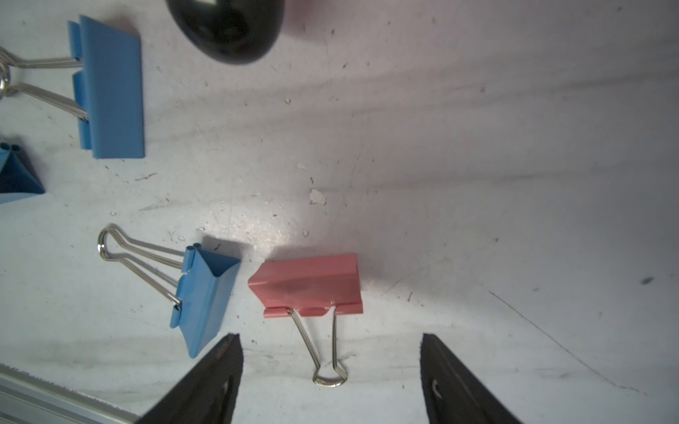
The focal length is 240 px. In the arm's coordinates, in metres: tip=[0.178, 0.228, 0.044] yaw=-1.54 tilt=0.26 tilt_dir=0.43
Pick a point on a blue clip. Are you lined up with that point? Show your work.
Blue clip: at (208, 268)
Going straight down, the gripper lands at: (337, 316)
Offset right in the image: about -0.060 m
Offset up in the image: about 0.021 m
Image right, in the arm's axes = (cos(yaw), sin(yaw)) = (cos(-1.54), sin(-1.54)) = (0.031, -1.000)
Image up, in the arm's axes = (-sin(yaw), cos(yaw)) = (1.000, 0.031)
Move = offset right * image right + offset up * image up = -0.060 * (0.031, -1.000) + 0.021 * (1.000, 0.031) = (0.019, 0.061) m
Goal = tip + move = (0.178, 0.228) + (0.019, 0.061) = (0.197, 0.289) m
Length of the move = sqrt(0.019^2 + 0.061^2) = 0.064 m
Lined up (within 0.02 m)? 0.064 >= 0.02, so no
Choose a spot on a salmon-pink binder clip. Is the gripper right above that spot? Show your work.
Salmon-pink binder clip: at (302, 286)
Going straight down, the gripper lands at: (337, 316)
Offset right in the image: about -0.016 m
Offset up in the image: about 0.014 m
Image right, in the arm's axes = (cos(yaw), sin(yaw)) = (cos(-1.54), sin(-1.54)) = (0.031, -1.000)
Image up, in the arm's axes = (-sin(yaw), cos(yaw)) = (1.000, 0.031)
Move = offset right * image right + offset up * image up = -0.016 * (0.031, -1.000) + 0.014 * (1.000, 0.031) = (0.014, 0.016) m
Goal = tip + move = (0.178, 0.228) + (0.014, 0.016) = (0.192, 0.244) m
Length of the move = sqrt(0.014^2 + 0.016^2) = 0.021 m
Lined up (within 0.02 m)? 0.021 >= 0.02, so no
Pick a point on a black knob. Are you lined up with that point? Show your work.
Black knob: at (232, 28)
Going straight down, the gripper lands at: (337, 316)
Offset right in the image: about -0.027 m
Offset up in the image: about 0.101 m
Image right, in the arm's axes = (cos(yaw), sin(yaw)) = (cos(-1.54), sin(-1.54)) = (0.031, -1.000)
Image up, in the arm's axes = (-sin(yaw), cos(yaw)) = (1.000, 0.031)
Move = offset right * image right + offset up * image up = -0.027 * (0.031, -1.000) + 0.101 * (1.000, 0.031) = (0.100, 0.030) m
Goal = tip + move = (0.178, 0.228) + (0.100, 0.030) = (0.278, 0.258) m
Length of the move = sqrt(0.100^2 + 0.030^2) = 0.104 m
Lined up (within 0.02 m)? 0.104 >= 0.02, so no
